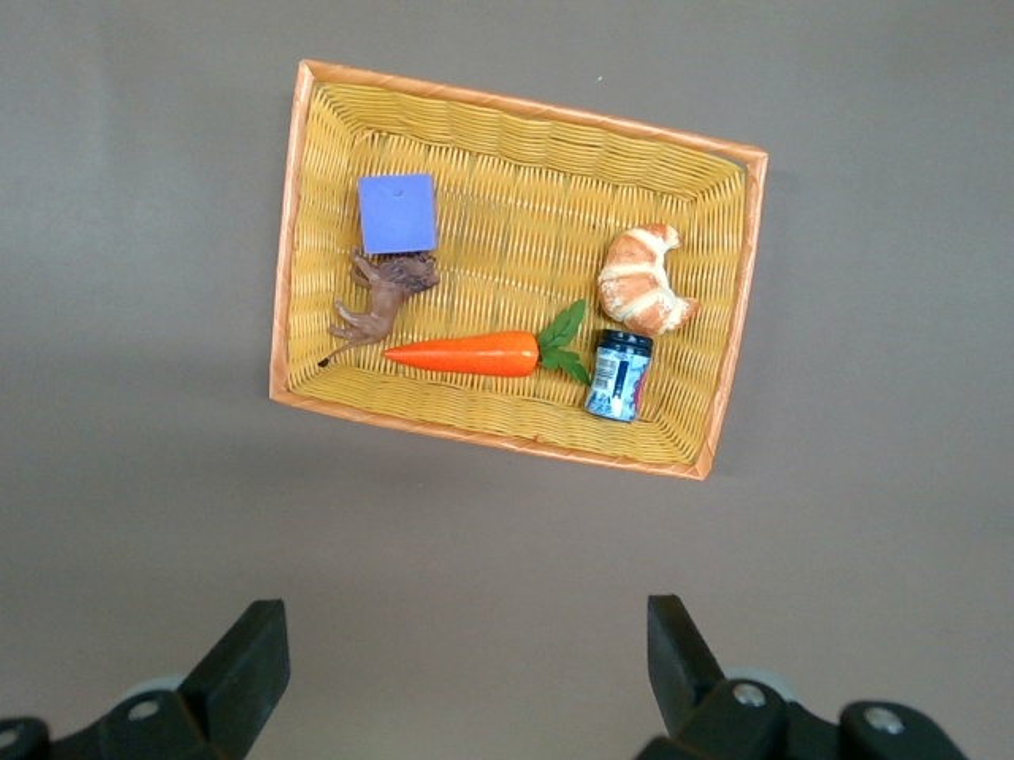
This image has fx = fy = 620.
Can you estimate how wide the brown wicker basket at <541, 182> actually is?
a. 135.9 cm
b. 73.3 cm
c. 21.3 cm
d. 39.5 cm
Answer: d
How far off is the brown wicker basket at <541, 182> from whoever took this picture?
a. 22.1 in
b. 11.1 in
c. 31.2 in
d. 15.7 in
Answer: a
